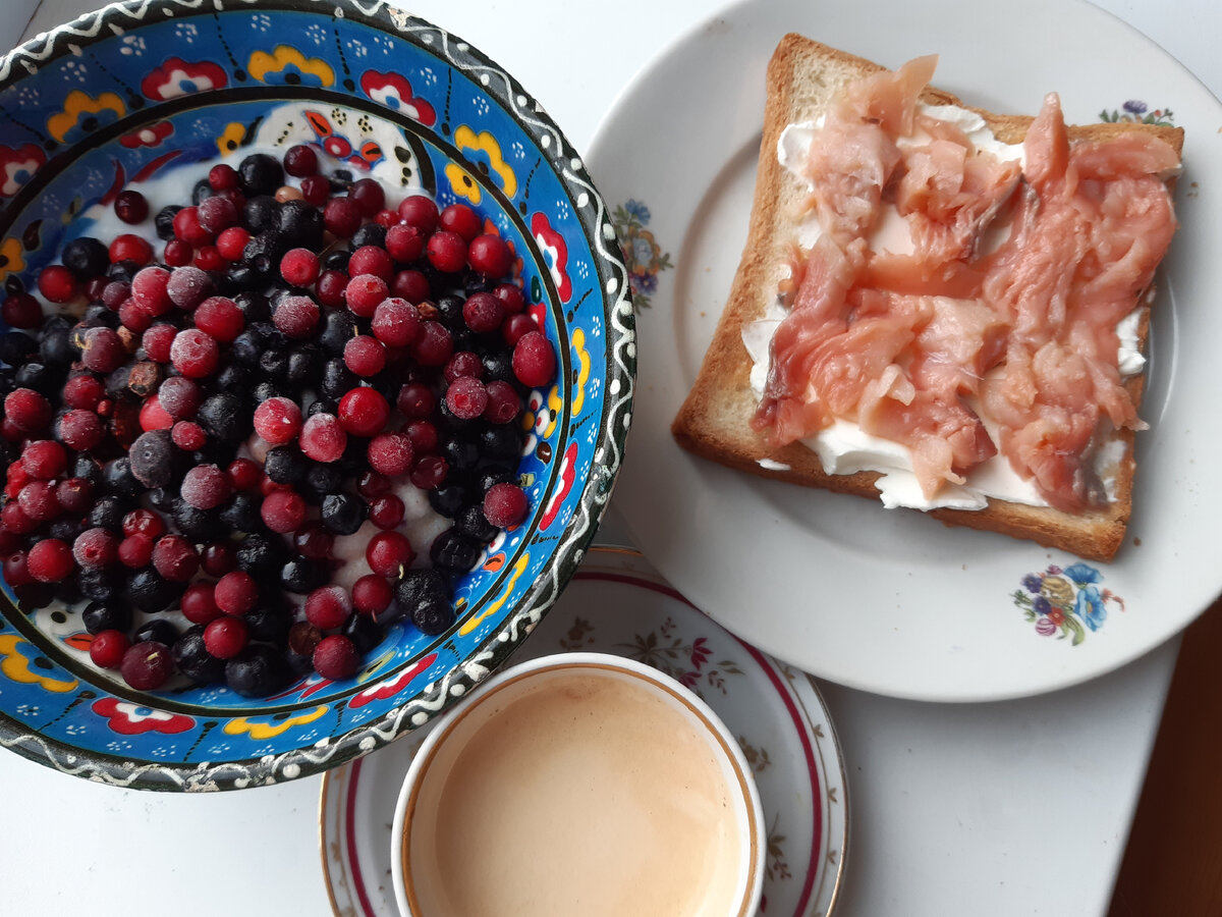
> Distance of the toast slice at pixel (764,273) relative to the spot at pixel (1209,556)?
Roughly 11.7 centimeters.
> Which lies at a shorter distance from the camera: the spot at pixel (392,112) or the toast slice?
The spot at pixel (392,112).
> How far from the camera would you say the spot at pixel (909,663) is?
Roughly 21.4 centimeters.
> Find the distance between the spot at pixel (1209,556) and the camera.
Roughly 21.4 centimeters.
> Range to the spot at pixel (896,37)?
Roughly 23.2 centimeters.
